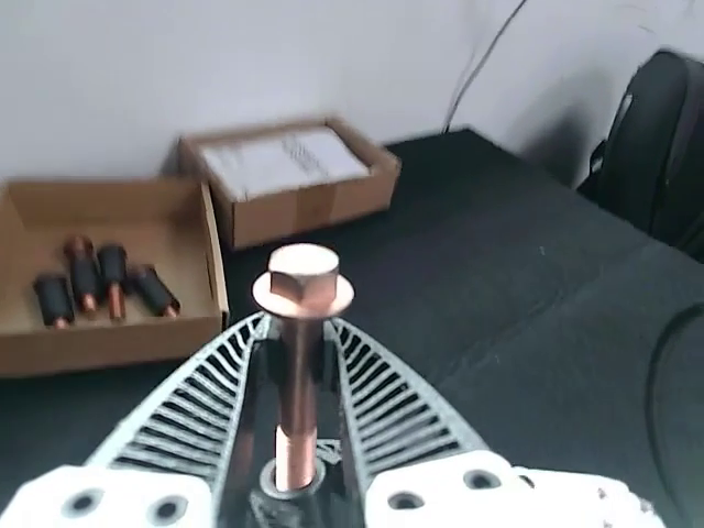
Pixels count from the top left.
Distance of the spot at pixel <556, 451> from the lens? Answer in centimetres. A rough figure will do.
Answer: Roughly 37 centimetres
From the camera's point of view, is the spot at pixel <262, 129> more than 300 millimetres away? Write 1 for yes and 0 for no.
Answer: 1
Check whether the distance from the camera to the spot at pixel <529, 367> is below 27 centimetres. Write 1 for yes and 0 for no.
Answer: 0
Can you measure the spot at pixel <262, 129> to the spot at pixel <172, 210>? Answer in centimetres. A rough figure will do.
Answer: Roughly 15 centimetres
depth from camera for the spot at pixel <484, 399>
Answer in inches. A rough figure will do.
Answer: Roughly 15 inches
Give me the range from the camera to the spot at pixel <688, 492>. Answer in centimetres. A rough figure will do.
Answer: Roughly 37 centimetres
